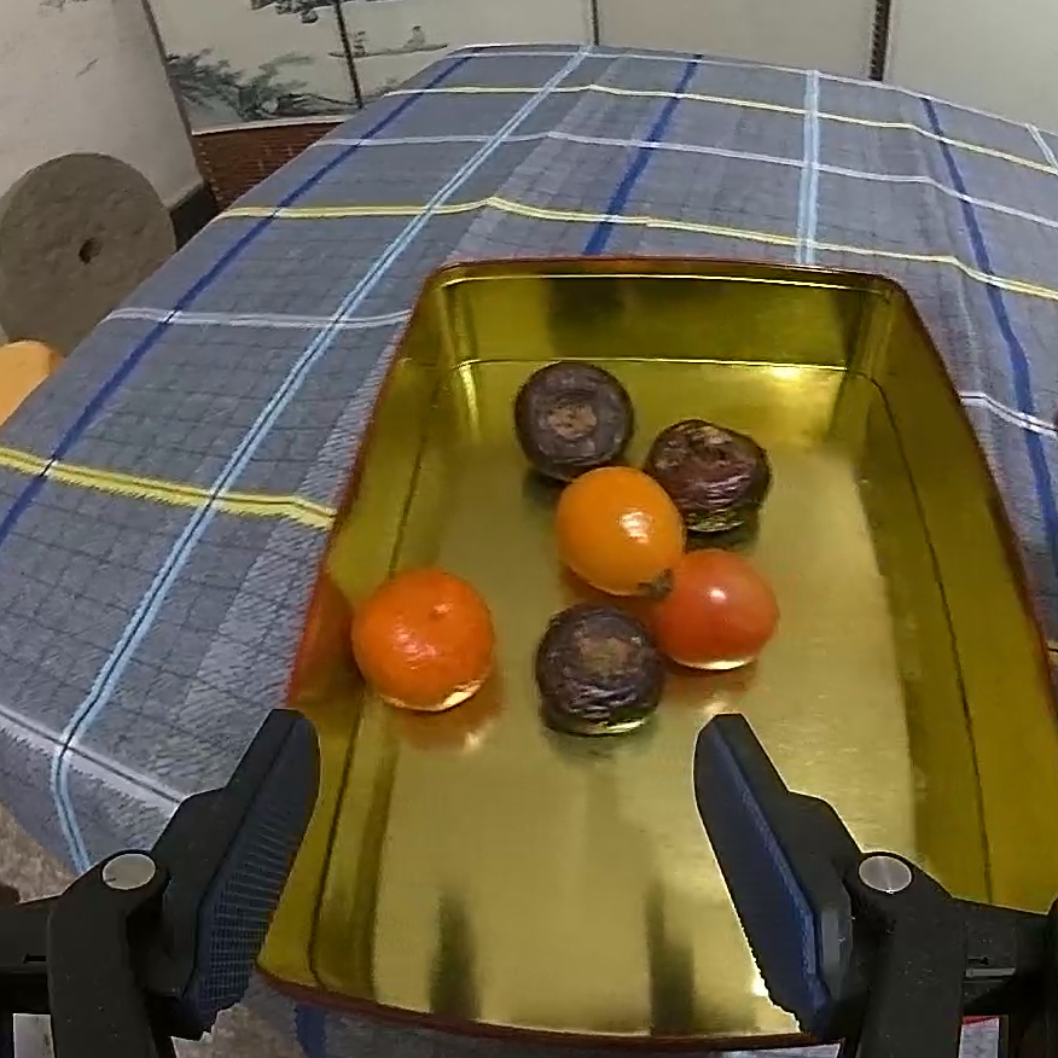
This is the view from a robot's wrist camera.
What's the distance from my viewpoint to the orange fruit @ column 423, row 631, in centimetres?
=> Roughly 18.3 centimetres.
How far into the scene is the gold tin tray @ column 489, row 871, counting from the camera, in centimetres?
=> Estimated at 17.3 centimetres.
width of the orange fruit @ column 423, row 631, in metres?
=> That'd be about 0.037 metres.
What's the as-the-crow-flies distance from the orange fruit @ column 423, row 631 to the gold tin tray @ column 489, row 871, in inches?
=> roughly 2.5 inches
